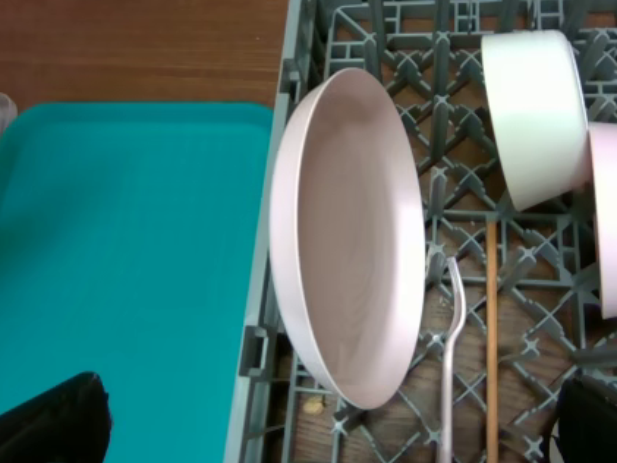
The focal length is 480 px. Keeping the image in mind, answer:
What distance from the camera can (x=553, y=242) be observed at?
13.57 inches

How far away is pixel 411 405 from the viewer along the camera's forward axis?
0.34 metres

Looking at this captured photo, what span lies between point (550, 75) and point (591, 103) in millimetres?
147

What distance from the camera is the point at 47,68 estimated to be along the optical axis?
1.727 feet

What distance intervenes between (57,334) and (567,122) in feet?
1.39

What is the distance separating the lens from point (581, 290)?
0.33 meters

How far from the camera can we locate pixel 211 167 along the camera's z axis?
0.44 metres

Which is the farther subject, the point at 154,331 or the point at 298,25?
the point at 154,331

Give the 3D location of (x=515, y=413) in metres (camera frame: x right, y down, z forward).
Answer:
(0.144, 0.127, 0.323)

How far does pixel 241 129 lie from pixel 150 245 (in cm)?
13.4

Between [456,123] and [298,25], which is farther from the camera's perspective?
[456,123]

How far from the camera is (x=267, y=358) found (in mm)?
304

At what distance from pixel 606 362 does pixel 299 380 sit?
20.6 cm

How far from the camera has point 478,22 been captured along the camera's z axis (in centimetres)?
40.7

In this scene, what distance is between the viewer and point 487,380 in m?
0.33

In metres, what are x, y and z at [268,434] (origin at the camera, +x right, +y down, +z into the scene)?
(-0.027, 0.144, 0.341)

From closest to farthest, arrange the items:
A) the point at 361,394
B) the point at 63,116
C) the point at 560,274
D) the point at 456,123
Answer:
1. the point at 361,394
2. the point at 560,274
3. the point at 456,123
4. the point at 63,116

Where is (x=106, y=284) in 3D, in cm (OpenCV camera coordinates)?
(-17.7, 4.7, 42.7)

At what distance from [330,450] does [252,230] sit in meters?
0.18

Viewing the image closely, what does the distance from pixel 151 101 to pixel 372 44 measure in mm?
230

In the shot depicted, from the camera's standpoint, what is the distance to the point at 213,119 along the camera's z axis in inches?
17.79

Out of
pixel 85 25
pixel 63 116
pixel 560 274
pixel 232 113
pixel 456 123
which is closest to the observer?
pixel 560 274

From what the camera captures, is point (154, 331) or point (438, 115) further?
point (154, 331)
